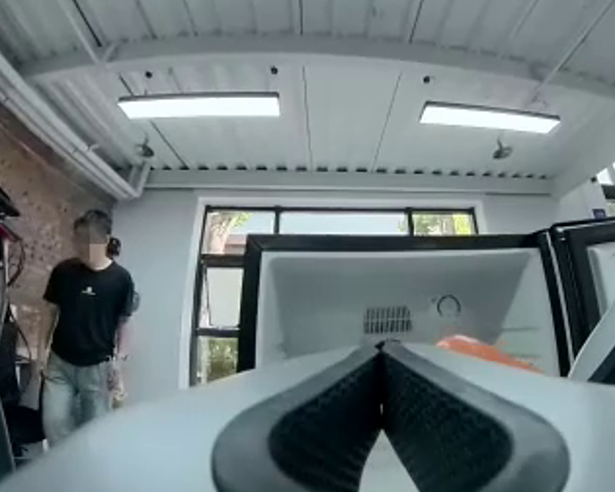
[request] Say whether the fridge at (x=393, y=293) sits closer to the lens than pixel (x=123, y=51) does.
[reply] yes
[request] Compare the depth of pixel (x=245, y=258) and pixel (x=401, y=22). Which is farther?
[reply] pixel (x=401, y=22)
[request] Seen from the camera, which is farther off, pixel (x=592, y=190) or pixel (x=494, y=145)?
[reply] pixel (x=592, y=190)
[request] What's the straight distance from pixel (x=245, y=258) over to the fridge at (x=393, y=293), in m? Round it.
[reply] 0.3
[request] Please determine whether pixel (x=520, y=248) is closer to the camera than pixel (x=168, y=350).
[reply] yes
